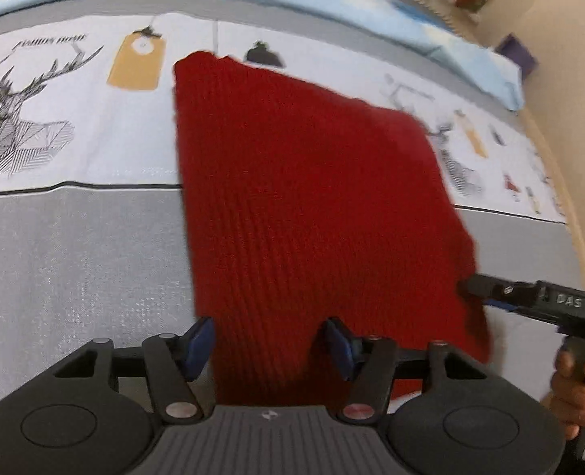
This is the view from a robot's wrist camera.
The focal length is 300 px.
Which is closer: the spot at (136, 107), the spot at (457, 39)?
the spot at (136, 107)

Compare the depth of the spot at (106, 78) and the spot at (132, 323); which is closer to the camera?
the spot at (132, 323)

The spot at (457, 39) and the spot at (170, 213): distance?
approx. 1024 millimeters

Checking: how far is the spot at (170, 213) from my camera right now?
approx. 236 millimeters

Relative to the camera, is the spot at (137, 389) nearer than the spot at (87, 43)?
yep

